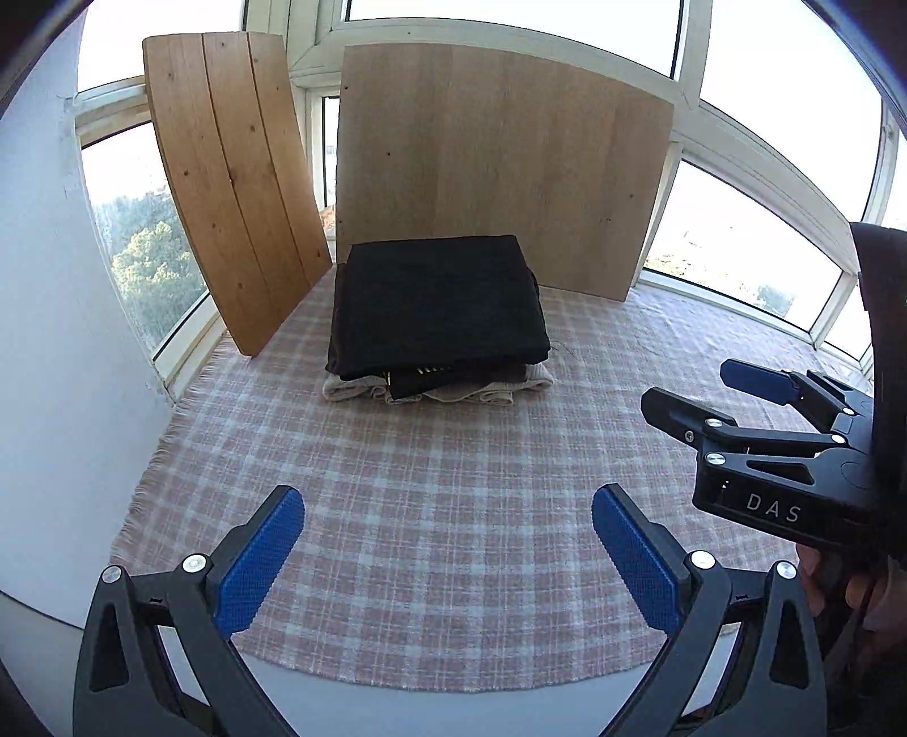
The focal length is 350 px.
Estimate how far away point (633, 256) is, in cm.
51.0
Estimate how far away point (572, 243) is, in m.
0.528
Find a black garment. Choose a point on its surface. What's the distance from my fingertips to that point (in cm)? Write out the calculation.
Where the fingertips would meet: pixel (448, 473), depth ≈ 13.1 cm
Black garment: pixel (436, 303), depth ≈ 33.6 cm
Ahead = object depth − fingertip depth = 33.6 − 13.1 = 20.5 cm
Right of the fingertips ≈ -1.2 cm
Down from the fingertips ≈ -11.2 cm
Straight-line distance = √(ahead² + right² + down²) = √(20.5² + (-1.2)² + (-11.2)²) = 23.4 cm
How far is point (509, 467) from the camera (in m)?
0.306
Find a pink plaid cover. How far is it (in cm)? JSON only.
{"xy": [448, 561], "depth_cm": 24.4}
